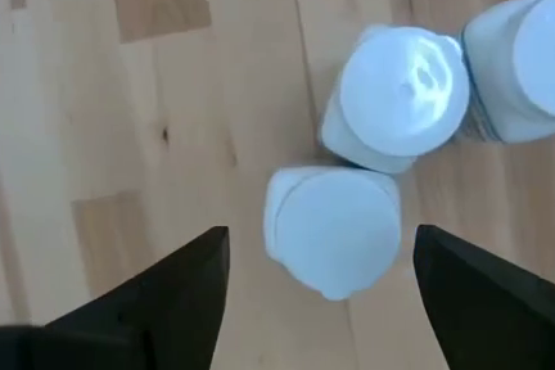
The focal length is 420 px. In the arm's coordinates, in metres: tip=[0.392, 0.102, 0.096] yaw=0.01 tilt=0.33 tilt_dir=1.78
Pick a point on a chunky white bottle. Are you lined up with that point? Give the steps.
Chunky white bottle: at (330, 210)
Going straight down, the gripper lands at: (325, 235)
Offset right in the picture ≈ 0.001 m
Offset up in the picture ≈ 0.007 m
Picture right, in the arm's axes = (cos(yaw), sin(yaw)) = (cos(0.01), sin(0.01)) = (1.000, 0.010)
Picture up, in the arm's axes = (-sin(yaw), cos(yaw)) = (-0.010, 1.000)
Move = offset right × picture right + offset up × picture up = 0.001 × (1.000, 0.010) + 0.007 × (-0.010, 1.000) = (0.001, 0.007) m
Goal = tip + move = (0.392, 0.102) + (0.001, 0.007) = (0.393, 0.109) m
Distance to move = √(0.001² + 0.007²) = 0.007 m
Lined up (within 0.02 m)? 0.007 < 0.02, so yes
